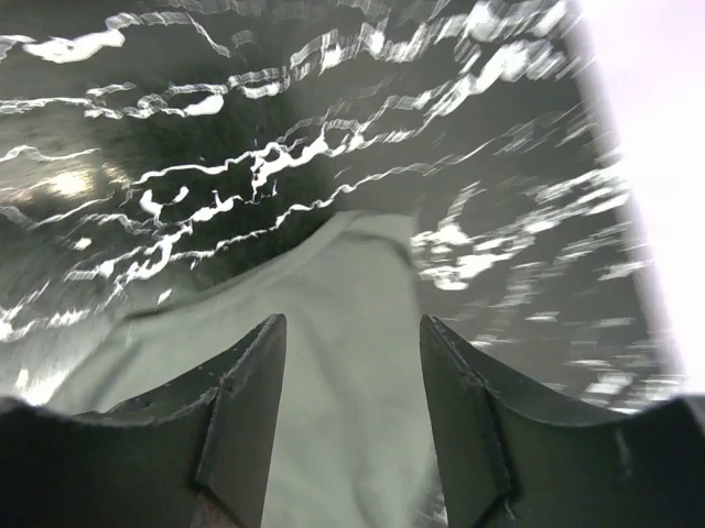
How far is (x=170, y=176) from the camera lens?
0.953 ft

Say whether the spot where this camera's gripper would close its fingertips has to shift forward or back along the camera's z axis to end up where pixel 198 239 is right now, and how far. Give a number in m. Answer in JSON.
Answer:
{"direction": "forward", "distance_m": 0.147}

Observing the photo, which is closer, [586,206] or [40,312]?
[40,312]

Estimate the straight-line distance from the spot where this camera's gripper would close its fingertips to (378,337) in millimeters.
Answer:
192

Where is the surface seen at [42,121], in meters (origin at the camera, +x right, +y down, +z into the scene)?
(-0.197, -0.092, 0.267)

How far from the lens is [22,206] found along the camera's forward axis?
0.868 ft

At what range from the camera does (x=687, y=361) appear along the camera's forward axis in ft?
1.376

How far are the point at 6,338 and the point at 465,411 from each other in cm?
29.5

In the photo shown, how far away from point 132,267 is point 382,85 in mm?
228

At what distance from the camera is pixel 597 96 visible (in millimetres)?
401

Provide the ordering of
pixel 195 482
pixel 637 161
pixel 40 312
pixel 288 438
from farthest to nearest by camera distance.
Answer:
pixel 637 161, pixel 288 438, pixel 40 312, pixel 195 482

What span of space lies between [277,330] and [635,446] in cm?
10.6

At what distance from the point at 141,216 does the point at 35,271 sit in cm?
7.1

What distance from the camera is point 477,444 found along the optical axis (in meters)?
0.080

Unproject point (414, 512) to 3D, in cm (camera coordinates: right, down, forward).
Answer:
(4.7, 19.8, 34.7)

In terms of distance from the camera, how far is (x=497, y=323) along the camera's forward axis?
1.215 feet

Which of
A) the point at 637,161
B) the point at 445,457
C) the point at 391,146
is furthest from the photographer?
the point at 637,161

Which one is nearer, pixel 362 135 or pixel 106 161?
pixel 106 161

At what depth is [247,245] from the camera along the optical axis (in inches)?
12.07

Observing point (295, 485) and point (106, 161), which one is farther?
point (295, 485)

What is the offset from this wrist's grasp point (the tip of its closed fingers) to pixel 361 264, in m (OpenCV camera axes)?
(0.006, -0.023, 0.183)

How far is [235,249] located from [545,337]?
27.9 cm

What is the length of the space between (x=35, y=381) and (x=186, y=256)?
0.119m

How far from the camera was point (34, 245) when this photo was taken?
266 millimetres

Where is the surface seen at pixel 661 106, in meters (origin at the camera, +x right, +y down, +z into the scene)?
(0.254, -0.136, 0.355)

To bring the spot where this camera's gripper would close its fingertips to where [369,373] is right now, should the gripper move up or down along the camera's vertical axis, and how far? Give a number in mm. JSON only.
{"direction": "down", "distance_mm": 62}

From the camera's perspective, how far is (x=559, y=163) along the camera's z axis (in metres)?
0.390
